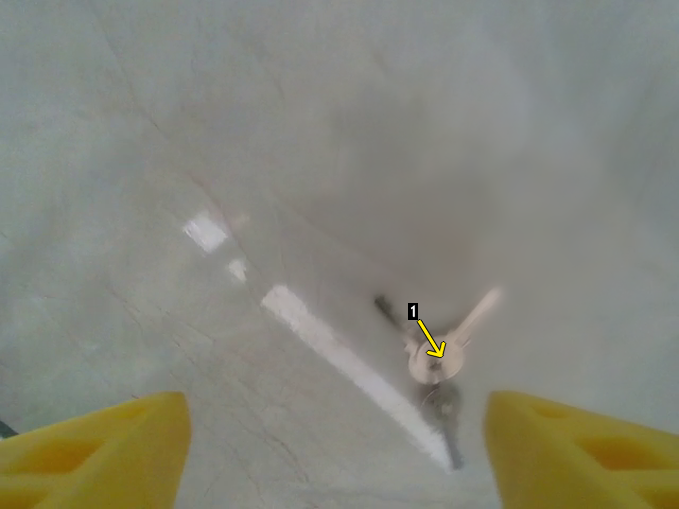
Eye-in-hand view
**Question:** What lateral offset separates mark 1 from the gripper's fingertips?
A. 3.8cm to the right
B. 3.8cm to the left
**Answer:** A.

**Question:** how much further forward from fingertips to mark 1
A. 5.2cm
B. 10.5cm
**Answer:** A.

